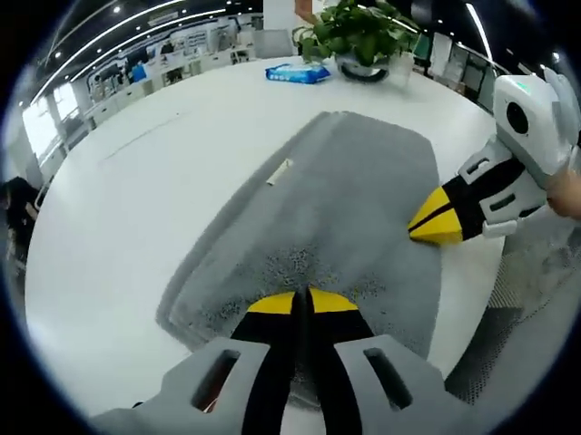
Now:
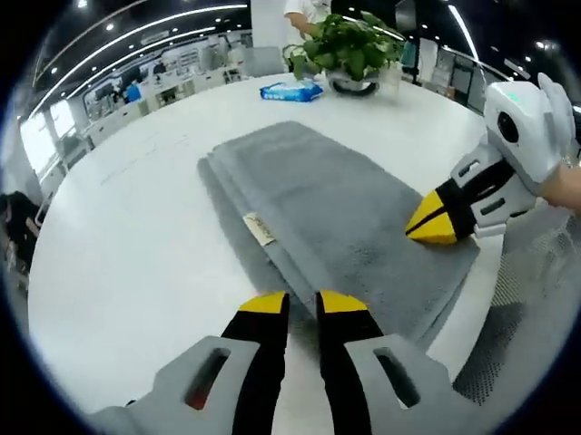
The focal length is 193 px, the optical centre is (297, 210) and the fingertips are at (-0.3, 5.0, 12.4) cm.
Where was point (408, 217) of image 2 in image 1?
[413, 214]
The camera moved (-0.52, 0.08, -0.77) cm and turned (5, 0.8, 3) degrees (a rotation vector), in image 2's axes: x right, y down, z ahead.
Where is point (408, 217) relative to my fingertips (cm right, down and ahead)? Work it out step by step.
Match in image 1: (413, 214)
Lens distortion: too large to triangulate
Estimated depth: about 17.0 cm
Right of the camera: about 11.1 cm
Down from the camera: about 0.7 cm
From the fingertips = (right, down, depth) - fingertips = (11.1, 0.7, 17.0) - (-0.3, 5.0, 12.4) = (11.4, -4.3, 4.6) cm
Between the fingers? no
